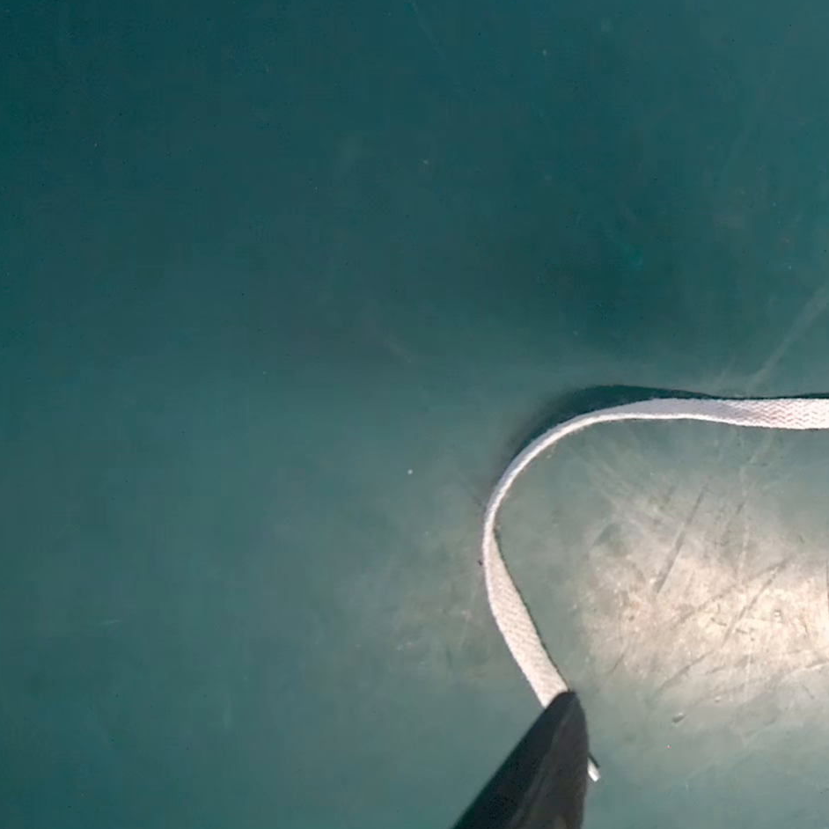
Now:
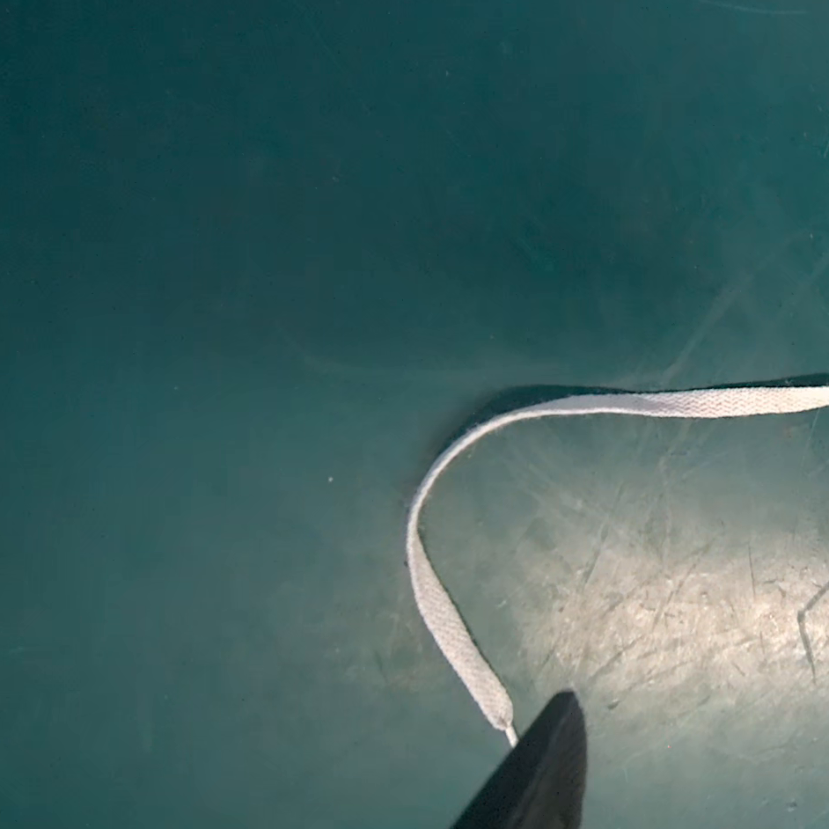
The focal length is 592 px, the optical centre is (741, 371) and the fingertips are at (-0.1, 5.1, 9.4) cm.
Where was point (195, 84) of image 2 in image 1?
[293, 60]
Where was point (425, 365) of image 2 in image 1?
[506, 360]
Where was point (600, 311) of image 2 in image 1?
[688, 310]
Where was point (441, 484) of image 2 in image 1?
[519, 484]
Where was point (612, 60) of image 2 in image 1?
[716, 41]
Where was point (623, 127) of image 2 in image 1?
[723, 114]
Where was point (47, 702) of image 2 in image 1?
[135, 674]
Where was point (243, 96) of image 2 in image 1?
[339, 74]
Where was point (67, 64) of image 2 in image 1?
[170, 36]
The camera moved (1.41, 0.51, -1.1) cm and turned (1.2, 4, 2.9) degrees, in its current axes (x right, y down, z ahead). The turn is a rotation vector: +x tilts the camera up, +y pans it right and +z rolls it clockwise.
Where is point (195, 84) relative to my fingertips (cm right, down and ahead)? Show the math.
Match in image 1: (293, 60)
Lens distortion: small
With the camera's turn undone = (293, 60) rotated by (-1.2, -4, -2.9) degrees = (214, 83)
Parallax in x = 214 - 195 = 19 px
Pixels from centre = 214 - 741 = -527 px
Depth = (focal length * move right - pixels from centre * move ahead) / parallax = (592 * 1.41 - (-527) * (-1.1)) / 19 = (834.72 - 579.7) / 19 = 255.02 / 19 = 13.4 cm
Right of the camera ~ -12.3 cm
Down from the camera ~ -6.1 cm
From the fingertips = (right, down, depth) - fingertips = (-12.3, -6.1, 13.4) - (-0.1, 5.1, 9.4) = (-12.2, -11.2, 4.0) cm
Is that point where the fingertips would close? no
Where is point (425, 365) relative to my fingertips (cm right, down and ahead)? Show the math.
Match in image 1: (506, 360)
Lens distortion: small
With the camera's turn undone = (506, 360) rotated by (-1.2, -4, -2.9) degrees = (457, 386)
Parallax in x = 457 - 425 = 32 px
Pixels from centre = 457 - 741 = -284 px
Depth = (focal length * move right - pixels from centre * move ahead) / parallax = (592 * 1.41 - (-284) * (-1.1)) / 32 = (834.72 - 312.4) / 32 = 522.32 / 32 = 16.3 cm
Right of the camera = (x - centre x) * depth / focal length = (425 - 741) * 16.3 / 592 = -8.7 cm
Down from the camera = (y - centre y) * depth / focal length = (365 - 371) * 16.3 / 592 = -0.2 cm
From the fingertips = (right, down, depth) - fingertips = (-8.7, -0.2, 16.3) - (-0.1, 5.1, 9.4) = (-8.6, -5.3, 6.9) cm
Is that point where the fingertips would close? no
